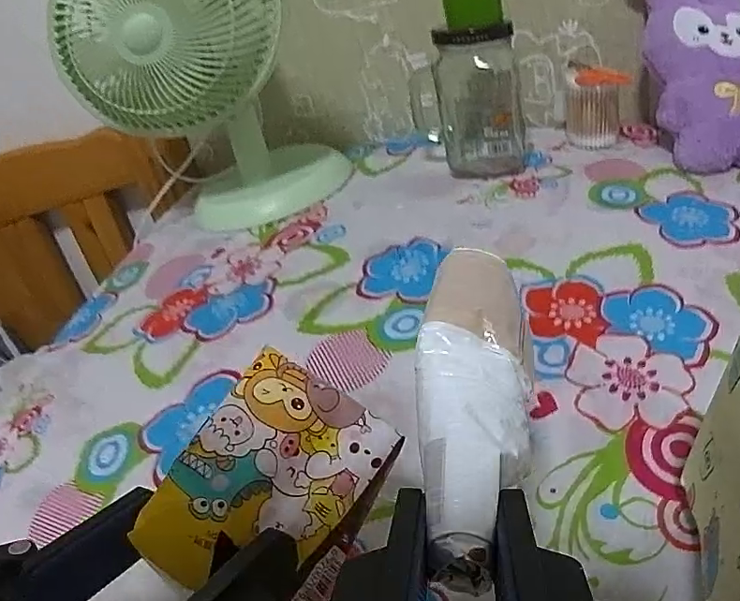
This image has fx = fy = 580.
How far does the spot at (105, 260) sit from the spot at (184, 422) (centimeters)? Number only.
57.2
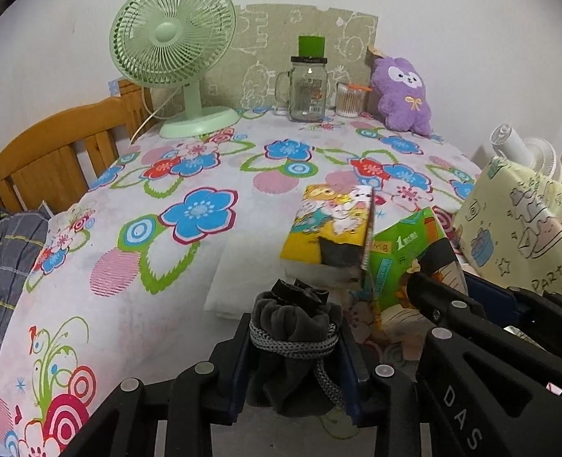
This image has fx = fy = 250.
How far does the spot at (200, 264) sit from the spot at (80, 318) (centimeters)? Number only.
12.0
